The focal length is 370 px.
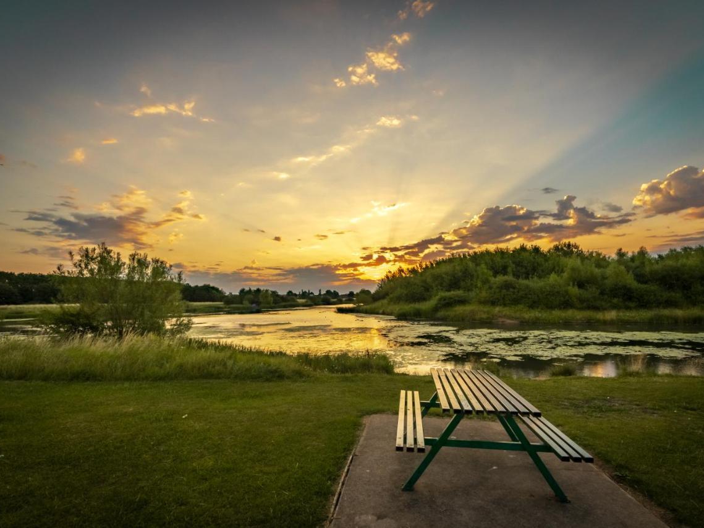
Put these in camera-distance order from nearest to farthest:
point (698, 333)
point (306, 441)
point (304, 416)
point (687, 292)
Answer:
1. point (306, 441)
2. point (304, 416)
3. point (698, 333)
4. point (687, 292)

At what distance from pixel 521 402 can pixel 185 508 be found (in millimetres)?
3670

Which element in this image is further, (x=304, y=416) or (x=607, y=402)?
(x=607, y=402)

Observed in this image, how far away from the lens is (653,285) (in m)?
46.7

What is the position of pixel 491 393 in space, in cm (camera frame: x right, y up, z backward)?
(165, -153, -439)

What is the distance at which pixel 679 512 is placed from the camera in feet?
12.1

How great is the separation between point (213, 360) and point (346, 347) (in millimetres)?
12554

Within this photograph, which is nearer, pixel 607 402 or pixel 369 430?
pixel 369 430

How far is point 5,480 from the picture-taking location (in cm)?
435

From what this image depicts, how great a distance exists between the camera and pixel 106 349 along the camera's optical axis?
12.1 meters

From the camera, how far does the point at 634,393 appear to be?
905cm

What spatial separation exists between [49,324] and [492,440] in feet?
63.7

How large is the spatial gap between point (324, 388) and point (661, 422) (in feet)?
23.2

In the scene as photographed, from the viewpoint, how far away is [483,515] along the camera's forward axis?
3550mm

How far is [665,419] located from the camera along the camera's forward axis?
684 centimetres

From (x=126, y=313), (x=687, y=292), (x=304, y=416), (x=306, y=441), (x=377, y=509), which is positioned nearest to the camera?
(x=377, y=509)

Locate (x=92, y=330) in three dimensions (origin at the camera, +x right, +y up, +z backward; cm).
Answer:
(-1205, -311, -1724)

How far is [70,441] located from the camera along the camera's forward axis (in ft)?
18.5

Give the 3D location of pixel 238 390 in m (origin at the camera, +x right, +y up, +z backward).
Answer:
(-2.93, -3.27, -9.58)

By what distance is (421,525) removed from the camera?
3359 millimetres

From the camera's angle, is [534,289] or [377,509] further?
[534,289]

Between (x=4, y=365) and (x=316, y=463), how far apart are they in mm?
11283

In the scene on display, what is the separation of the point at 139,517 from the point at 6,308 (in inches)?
2729
